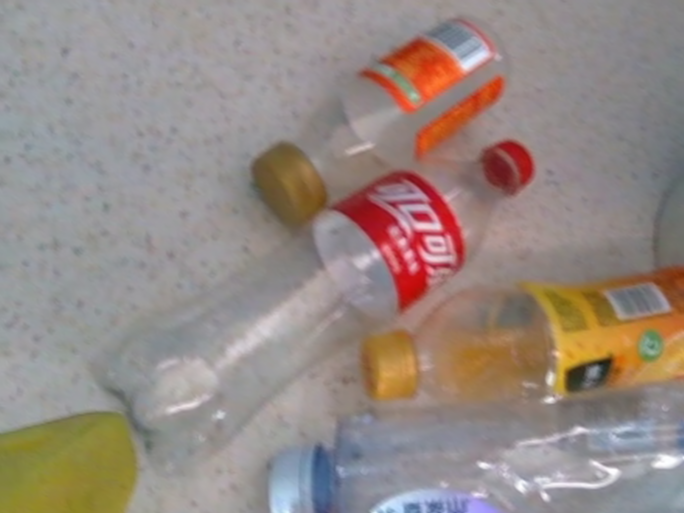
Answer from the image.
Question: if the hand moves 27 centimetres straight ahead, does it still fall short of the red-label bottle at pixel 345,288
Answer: No

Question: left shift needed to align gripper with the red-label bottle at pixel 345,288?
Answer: Yes

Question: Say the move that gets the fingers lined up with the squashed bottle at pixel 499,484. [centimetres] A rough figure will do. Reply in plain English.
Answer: Needs 3 centimetres to the right and 13 centimetres down to point at the squashed bottle at pixel 499,484.

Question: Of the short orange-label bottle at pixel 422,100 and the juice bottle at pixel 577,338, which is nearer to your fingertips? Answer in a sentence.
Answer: The juice bottle is nearest.

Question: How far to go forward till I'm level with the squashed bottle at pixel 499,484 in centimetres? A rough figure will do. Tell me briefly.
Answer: Around 10 centimetres to go.

